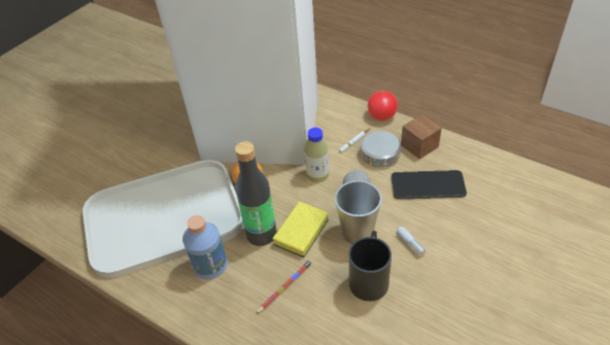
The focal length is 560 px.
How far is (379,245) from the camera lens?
94.5 centimetres

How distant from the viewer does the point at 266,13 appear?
3.072ft

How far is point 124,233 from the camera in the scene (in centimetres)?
109.5

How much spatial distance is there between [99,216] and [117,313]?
0.777 metres

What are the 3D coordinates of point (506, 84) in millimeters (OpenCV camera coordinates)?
(900, -391, 2450)

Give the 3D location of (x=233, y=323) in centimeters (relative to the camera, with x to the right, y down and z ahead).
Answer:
(-12.1, 25.8, 94.8)

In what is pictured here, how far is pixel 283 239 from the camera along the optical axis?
1.033m

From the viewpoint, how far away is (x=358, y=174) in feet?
3.572

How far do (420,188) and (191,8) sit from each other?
0.554 m

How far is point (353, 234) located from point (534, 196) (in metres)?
0.384

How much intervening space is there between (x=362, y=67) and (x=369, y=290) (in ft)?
5.948

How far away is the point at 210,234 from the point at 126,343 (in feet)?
3.125

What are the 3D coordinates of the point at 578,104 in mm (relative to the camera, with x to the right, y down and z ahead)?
(1125, -279, 2244)

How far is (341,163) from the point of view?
119.2 cm

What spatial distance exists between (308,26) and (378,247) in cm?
46.4

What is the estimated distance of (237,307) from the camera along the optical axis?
0.969 m

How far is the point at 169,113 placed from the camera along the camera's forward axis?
134.0 centimetres

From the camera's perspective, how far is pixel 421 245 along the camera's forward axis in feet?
3.385
